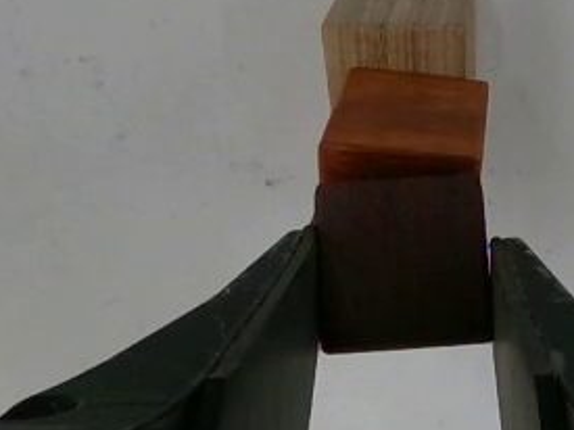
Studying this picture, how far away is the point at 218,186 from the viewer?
237mm

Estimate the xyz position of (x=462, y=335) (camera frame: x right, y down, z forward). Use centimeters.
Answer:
(3.1, 2.1, 14.2)

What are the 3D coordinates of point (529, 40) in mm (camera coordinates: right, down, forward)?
(57, -41, 185)

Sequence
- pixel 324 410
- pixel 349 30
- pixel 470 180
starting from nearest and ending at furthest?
1. pixel 470 180
2. pixel 349 30
3. pixel 324 410

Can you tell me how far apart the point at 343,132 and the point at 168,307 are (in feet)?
0.459

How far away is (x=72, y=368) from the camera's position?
30.4 centimetres

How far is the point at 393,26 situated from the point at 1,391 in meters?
0.226

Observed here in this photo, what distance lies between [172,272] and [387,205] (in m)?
0.128

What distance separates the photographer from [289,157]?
8.84 inches

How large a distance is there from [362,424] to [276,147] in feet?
0.378

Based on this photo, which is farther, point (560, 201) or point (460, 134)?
point (560, 201)

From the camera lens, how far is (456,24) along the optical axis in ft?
0.519

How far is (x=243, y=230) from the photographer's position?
0.803 ft

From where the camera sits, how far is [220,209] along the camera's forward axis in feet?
0.793

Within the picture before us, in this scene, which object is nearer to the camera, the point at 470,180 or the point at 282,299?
the point at 282,299

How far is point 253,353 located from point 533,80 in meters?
0.123

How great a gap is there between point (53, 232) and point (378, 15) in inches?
5.50

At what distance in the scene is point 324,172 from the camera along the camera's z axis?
15.2 cm

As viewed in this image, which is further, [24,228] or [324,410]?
[324,410]

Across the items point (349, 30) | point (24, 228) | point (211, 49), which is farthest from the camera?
point (24, 228)

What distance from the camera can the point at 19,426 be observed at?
71 mm

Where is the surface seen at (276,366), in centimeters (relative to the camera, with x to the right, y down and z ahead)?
(-0.1, 2.0, 11.2)

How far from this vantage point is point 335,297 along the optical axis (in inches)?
5.81
